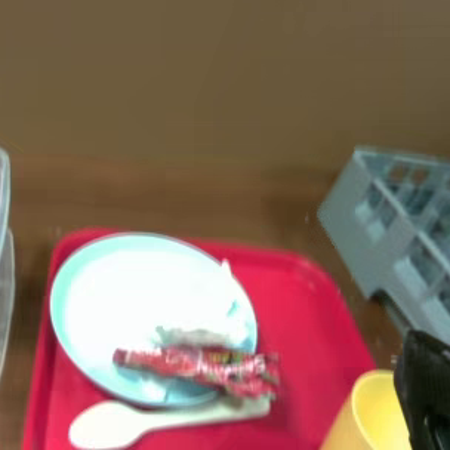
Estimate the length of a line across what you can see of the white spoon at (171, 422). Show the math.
Physical size ≈ 12.1 cm
Opposite edges: (69, 426), (229, 421)
Size in the image = √((229 − 69)² + (426 − 421)²) = 160 px
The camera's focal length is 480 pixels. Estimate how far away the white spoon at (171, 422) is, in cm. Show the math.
Depth = focal length × physical size / size in the image = 480 × 12.1 / 160 = 36.3 cm
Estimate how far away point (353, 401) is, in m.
0.308
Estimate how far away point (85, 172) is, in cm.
60.2
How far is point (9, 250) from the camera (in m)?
0.458
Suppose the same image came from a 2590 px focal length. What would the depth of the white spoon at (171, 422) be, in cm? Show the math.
Depth = focal length × physical size / size in the image = 2590 × 12.1 / 160 = 195.9 cm
